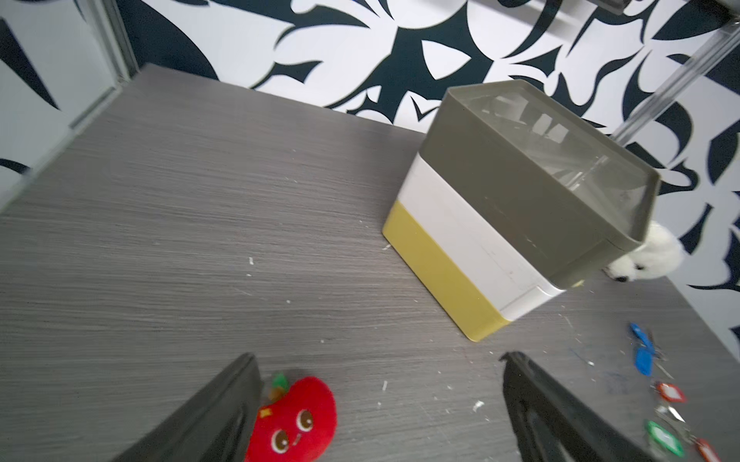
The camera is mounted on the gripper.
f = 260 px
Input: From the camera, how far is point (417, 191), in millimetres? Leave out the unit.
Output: 304
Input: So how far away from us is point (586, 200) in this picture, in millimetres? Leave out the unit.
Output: 210
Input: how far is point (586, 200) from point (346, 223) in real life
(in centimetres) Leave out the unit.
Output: 28.5
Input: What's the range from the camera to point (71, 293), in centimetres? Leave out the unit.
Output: 24.4
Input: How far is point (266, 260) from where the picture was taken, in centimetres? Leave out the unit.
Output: 32.1
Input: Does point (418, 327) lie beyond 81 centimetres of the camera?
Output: No
